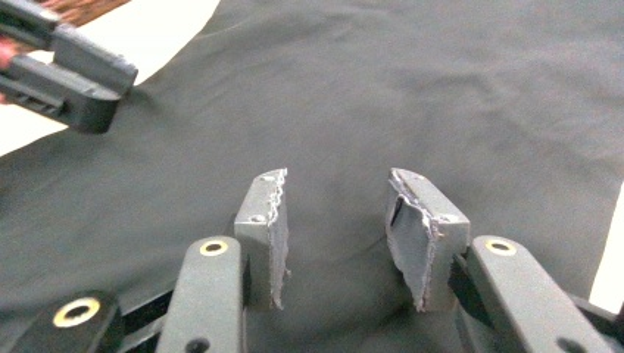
[INFO] the surface at 417,108 depth: 181 mm.
[INFO] the surface at 74,108 depth (from camera): 143 mm.
[INFO] depth to the surface at 378,259: 126 mm.
[INFO] distance between the surface at 567,264 and the surface at 471,40: 147 mm.
[INFO] depth of the surface at 567,264: 125 mm.
